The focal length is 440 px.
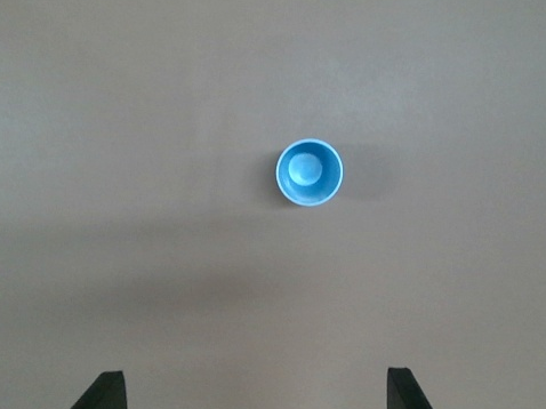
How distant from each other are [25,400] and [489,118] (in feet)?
2.67

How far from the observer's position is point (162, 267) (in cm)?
65.4

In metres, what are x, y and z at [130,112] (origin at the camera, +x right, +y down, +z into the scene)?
(-0.199, -0.129, 0.628)

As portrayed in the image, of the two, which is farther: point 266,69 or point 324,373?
point 324,373

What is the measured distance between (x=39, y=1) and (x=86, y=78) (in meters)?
0.12

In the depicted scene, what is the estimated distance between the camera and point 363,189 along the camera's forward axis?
24.78 inches

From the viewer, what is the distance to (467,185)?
0.62 meters

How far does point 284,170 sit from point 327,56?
174 mm

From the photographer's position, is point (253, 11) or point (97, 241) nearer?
point (253, 11)

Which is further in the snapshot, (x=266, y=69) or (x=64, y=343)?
(x=64, y=343)

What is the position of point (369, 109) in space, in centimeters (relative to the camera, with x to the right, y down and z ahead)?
(13.5, -13.3, 61.5)

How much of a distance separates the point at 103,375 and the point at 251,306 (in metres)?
0.51

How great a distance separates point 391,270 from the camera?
642 millimetres

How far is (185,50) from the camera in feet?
2.02

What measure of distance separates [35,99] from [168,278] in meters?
0.31

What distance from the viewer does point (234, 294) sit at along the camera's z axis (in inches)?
25.81

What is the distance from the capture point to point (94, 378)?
67.9 cm

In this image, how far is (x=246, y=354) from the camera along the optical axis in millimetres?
667

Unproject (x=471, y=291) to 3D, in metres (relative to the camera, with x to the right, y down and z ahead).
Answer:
(0.294, 0.129, 0.641)

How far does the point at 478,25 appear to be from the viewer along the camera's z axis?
23.39 inches

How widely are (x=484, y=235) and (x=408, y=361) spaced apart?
0.22 meters
